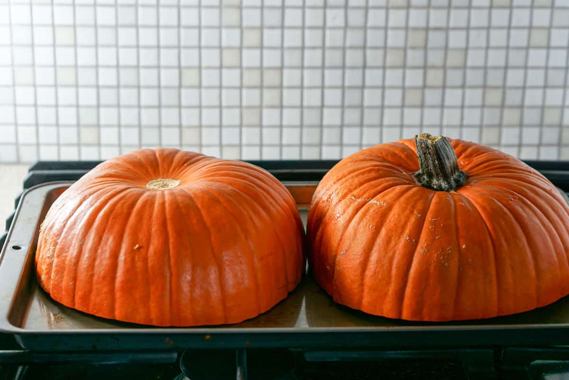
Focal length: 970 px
Length of the pumpkin half at (171,240) (longest side)?
A. 66 mm
B. 122 mm
C. 227 mm
D. 421 mm
C.

Teleop here, how wide is the pumpkin stem at (437,163) so I can set the jaws?
A. 42 mm
B. 23 mm
C. 77 mm
A.

What's the range from the camera to the pumpkin stem at (437,163)?
A. 391 mm
B. 1879 mm
C. 857 mm
D. 4117 mm
C.

